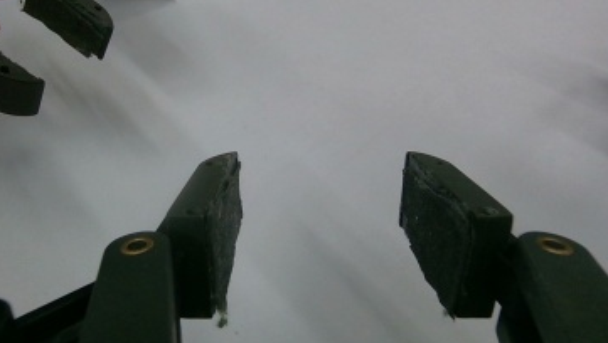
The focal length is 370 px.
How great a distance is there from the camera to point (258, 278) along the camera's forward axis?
14.9cm

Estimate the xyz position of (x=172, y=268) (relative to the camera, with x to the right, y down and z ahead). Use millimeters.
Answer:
(-22, 16, 62)

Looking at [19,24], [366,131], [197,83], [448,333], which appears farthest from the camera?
[19,24]

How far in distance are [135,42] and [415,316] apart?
238 mm

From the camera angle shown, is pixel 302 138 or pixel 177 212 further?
pixel 302 138

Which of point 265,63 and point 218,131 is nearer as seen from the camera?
point 218,131

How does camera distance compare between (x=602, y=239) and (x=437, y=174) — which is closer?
(x=437, y=174)

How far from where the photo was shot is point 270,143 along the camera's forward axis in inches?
7.42

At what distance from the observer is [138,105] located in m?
0.210

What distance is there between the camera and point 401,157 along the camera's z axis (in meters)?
0.179

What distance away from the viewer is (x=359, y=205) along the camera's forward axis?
165 millimetres

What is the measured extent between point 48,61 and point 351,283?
24.5cm

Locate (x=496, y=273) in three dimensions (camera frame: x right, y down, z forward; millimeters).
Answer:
(38, 20, 73)

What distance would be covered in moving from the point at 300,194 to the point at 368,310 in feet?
0.190

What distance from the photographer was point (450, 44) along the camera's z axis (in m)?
0.224

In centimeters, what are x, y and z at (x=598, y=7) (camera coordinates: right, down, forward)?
(18.9, -10.5, 23.6)

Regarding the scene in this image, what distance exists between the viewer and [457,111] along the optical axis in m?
0.193

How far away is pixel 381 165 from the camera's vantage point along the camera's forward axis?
0.580 feet

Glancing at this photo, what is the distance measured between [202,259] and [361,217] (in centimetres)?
10.2

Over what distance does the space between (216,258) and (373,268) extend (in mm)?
92

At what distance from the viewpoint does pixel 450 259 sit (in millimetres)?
78

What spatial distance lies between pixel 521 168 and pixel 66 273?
20.8cm

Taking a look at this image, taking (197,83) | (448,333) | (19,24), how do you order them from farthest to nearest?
(19,24) → (197,83) → (448,333)
